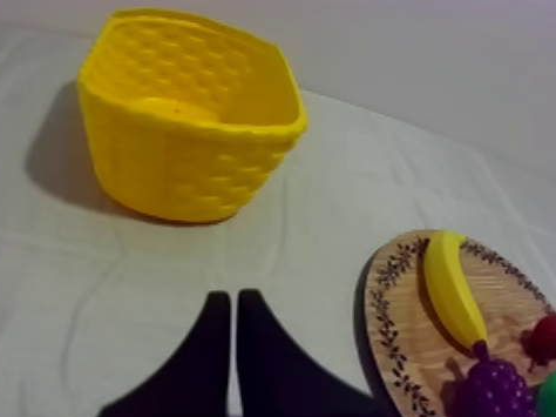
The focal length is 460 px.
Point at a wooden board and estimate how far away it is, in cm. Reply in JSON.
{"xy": [422, 364], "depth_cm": 35.2}
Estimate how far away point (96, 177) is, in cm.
41.4
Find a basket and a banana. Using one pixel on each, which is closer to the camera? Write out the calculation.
Basket: at (151, 92), depth ≈ 51.3 cm
Banana: at (453, 301), depth ≈ 38.6 cm
Depths: 38.6 < 51.3
Answer: banana
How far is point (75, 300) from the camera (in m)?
0.31
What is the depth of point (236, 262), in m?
0.39
